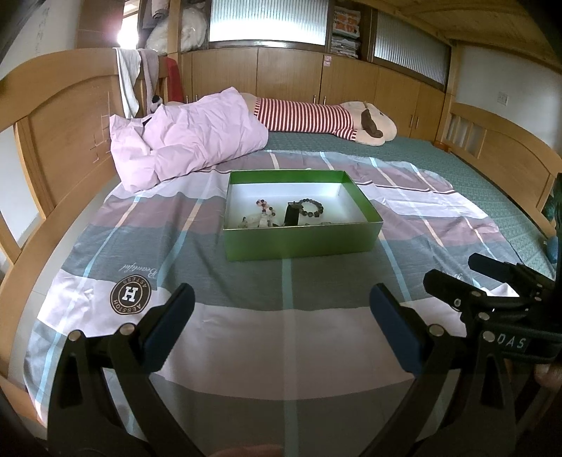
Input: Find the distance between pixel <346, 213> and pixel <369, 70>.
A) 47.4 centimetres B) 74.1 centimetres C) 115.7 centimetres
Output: C
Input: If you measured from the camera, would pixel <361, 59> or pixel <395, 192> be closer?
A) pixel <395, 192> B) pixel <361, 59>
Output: A
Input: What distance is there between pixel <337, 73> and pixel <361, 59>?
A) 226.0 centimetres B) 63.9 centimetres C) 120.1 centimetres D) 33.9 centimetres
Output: D
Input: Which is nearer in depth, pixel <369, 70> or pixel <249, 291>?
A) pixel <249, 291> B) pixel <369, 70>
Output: A
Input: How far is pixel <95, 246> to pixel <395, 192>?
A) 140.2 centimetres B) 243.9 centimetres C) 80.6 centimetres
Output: C
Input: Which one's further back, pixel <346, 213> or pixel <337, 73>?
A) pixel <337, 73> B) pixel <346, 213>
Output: A
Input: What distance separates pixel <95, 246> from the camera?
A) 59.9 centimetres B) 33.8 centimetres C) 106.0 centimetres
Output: B
